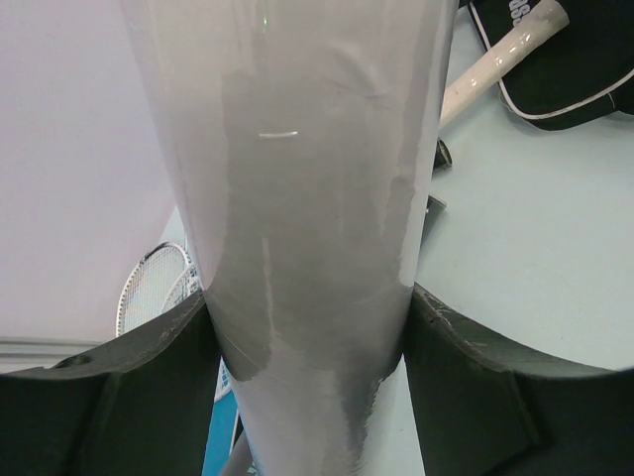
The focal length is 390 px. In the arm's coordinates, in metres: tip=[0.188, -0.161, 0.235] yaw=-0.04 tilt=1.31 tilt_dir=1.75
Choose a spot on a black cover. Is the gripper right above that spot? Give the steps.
Black cover: at (576, 79)
Where the gripper would land: (496, 334)
Error right in the picture: about 0.097 m
Error up in the picture: about 0.185 m
Picture right, in the arm's axes = (cos(yaw), sin(yaw)) = (cos(-0.04), sin(-0.04)) = (0.999, -0.040)
Picture up, in the arm's axes = (-sin(yaw), cos(yaw)) = (0.040, 0.999)
Move = error right * picture right + error up * picture up = 0.097 * (0.999, -0.040) + 0.185 * (0.040, 0.999) = (0.104, 0.181) m
Target = tip + move = (0.188, -0.161) + (0.104, 0.181) = (0.292, 0.020) m
Length of the move = sqrt(0.104^2 + 0.181^2) = 0.209 m
Lined up (within 0.02 m)? 0.209 >= 0.02, so no
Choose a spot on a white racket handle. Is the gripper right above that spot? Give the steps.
White racket handle: at (547, 19)
Where the gripper would land: (496, 334)
Error right in the picture: about 0.090 m
Error up in the picture: about 0.239 m
Picture right, in the arm's axes = (cos(yaw), sin(yaw)) = (cos(-0.04), sin(-0.04)) = (0.999, -0.040)
Picture up, in the arm's axes = (-sin(yaw), cos(yaw)) = (0.040, 0.999)
Move = error right * picture right + error up * picture up = 0.090 * (0.999, -0.040) + 0.239 * (0.040, 0.999) = (0.099, 0.235) m
Target = tip + move = (0.188, -0.161) + (0.099, 0.235) = (0.287, 0.074) m
Length of the move = sqrt(0.099^2 + 0.235^2) = 0.255 m
Lined up (within 0.02 m)? 0.255 >= 0.02, so no
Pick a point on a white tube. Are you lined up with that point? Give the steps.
White tube: at (295, 106)
Where the gripper would land: (496, 334)
Error right in the picture: about 0.056 m, after correcting for the viewing angle (in raw pixels, the point is left of the landing spot)
Error up in the picture: about 0.011 m
Picture right, in the arm's axes = (cos(yaw), sin(yaw)) = (cos(-0.04), sin(-0.04)) = (0.999, -0.040)
Picture up, in the arm's axes = (-sin(yaw), cos(yaw)) = (0.040, 0.999)
Move = error right * picture right + error up * picture up = 0.056 * (0.999, -0.040) + 0.011 * (0.040, 0.999) = (0.056, 0.009) m
Target = tip + move = (0.188, -0.161) + (0.056, 0.009) = (0.244, -0.152) m
Length of the move = sqrt(0.056^2 + 0.009^2) = 0.057 m
Lined up (within 0.02 m)? 0.057 >= 0.02, so no
